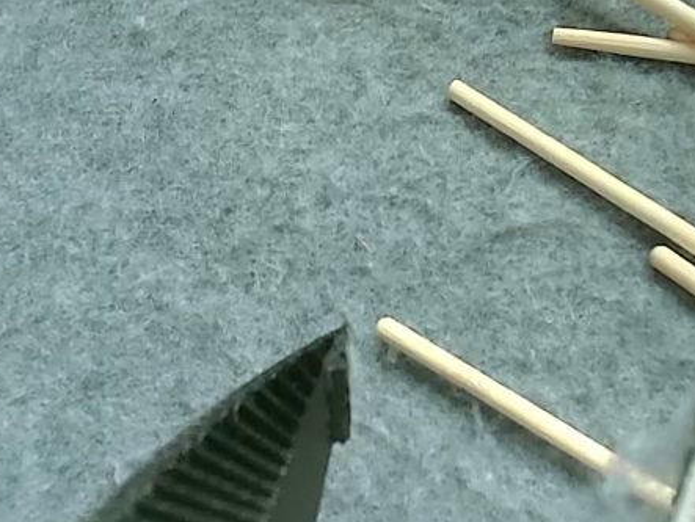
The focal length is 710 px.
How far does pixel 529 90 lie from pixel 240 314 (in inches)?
3.94

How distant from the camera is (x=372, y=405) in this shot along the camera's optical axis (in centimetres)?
17.7

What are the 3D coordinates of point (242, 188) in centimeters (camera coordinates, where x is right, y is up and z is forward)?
(-2.9, 2.0, 19.9)

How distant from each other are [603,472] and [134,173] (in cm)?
14.8

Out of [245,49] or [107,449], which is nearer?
[107,449]

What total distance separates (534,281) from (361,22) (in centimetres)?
9.2

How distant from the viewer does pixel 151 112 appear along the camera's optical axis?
8.32 inches

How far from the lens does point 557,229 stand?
0.594 feet

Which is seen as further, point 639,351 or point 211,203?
point 211,203

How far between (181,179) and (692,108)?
0.465ft

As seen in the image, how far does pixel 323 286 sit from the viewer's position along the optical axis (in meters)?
0.188

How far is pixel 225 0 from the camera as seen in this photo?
0.218 m

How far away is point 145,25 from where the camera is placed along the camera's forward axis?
221mm

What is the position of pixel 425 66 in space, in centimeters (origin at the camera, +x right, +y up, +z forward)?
(2.2, 5.6, 20.1)

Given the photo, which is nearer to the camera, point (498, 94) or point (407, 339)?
point (407, 339)

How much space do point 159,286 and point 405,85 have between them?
8.9cm

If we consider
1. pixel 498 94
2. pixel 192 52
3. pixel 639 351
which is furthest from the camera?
pixel 192 52

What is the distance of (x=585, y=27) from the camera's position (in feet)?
0.643

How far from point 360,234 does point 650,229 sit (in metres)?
0.075

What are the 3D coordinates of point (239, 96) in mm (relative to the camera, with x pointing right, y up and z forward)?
(-32, 48, 208)

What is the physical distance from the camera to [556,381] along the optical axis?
0.562 feet

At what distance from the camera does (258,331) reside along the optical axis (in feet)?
0.614

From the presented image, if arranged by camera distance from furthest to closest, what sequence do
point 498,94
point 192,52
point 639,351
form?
point 192,52 → point 498,94 → point 639,351
